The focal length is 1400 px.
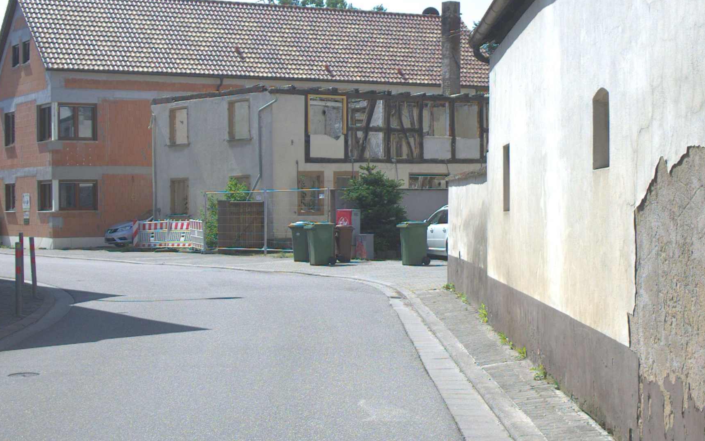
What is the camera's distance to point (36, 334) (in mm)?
16857

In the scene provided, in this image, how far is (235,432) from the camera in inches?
366

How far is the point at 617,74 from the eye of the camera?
28.1 ft

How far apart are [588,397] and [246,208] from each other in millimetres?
35659

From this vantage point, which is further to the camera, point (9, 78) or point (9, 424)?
point (9, 78)

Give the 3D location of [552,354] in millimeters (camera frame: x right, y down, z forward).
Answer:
(1678, 1113, 11776)

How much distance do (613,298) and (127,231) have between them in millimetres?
45091

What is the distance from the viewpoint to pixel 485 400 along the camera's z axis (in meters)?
10.9

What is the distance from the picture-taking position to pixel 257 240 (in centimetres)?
4539

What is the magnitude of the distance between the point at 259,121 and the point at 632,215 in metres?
41.7

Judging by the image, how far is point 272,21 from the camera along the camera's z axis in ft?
202

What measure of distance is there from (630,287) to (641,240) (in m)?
0.39

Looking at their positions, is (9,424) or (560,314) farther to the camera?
(560,314)

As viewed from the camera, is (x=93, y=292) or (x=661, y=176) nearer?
(x=661, y=176)

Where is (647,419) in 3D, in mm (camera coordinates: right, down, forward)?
(1611, 1077, 7663)

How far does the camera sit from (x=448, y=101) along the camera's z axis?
5326 centimetres

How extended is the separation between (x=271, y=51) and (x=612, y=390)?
51.6 m

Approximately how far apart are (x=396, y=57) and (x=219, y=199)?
1939cm

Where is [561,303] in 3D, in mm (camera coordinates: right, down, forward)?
(1671, 659, 11201)

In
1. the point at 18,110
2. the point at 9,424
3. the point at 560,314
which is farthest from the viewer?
the point at 18,110

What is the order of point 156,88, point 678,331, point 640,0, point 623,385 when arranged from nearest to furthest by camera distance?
point 678,331
point 640,0
point 623,385
point 156,88

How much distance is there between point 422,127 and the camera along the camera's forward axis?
160ft

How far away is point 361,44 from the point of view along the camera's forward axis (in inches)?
2460
